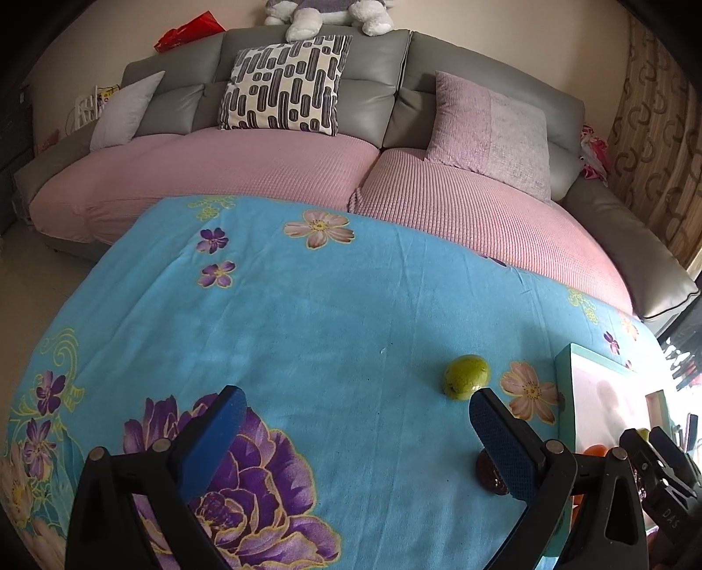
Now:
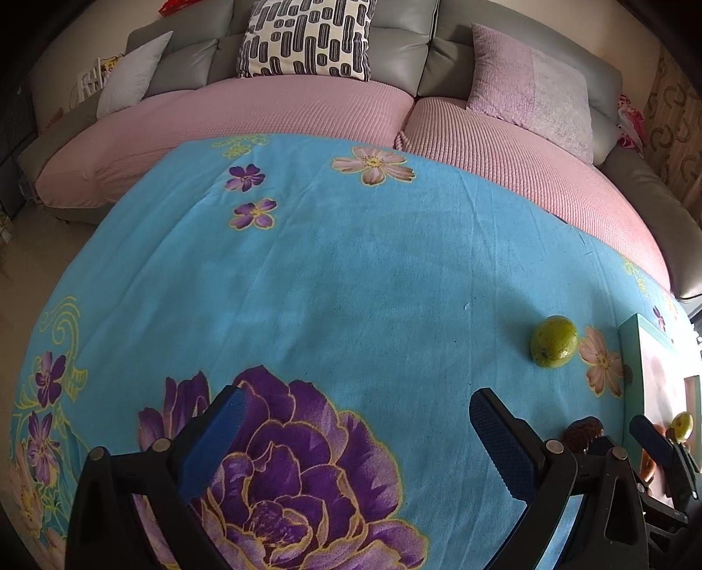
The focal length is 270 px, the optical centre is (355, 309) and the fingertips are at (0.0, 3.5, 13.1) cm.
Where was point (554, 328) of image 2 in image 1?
[460, 366]
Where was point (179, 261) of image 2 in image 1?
[158, 310]
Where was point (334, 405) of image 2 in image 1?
[266, 424]
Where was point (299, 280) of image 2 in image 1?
[247, 330]
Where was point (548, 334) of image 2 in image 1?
[453, 371]
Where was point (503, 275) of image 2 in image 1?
[423, 322]
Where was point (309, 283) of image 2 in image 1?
[254, 332]
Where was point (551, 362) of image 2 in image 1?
[458, 395]
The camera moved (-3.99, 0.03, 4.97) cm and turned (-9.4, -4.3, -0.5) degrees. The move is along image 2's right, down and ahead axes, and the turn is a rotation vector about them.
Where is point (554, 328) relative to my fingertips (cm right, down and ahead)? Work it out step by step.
Match in image 1: (460, 366)
Lens distortion: too large to triangulate
Depth ≈ 15.3 cm
Right of the camera ≈ 14.0 cm
Down from the camera ≈ 1.3 cm
From the fingertips = (right, down, depth) − fingertips = (14.0, 1.3, 15.3) − (0.0, 3.5, 13.1) = (14.0, -2.2, 2.2) cm
Between the fingers? no
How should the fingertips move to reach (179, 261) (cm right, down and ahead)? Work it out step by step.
Match in image 1: (158, 310)
Lens distortion: too large to triangulate
Depth ≈ 17.4 cm
Right of the camera ≈ -13.6 cm
Down from the camera ≈ -3.8 cm
From the fingertips = (right, down, depth) − fingertips = (-13.6, -3.8, 17.4) − (0.0, 3.5, 13.1) = (-13.6, -7.3, 4.3) cm
Between the fingers? no
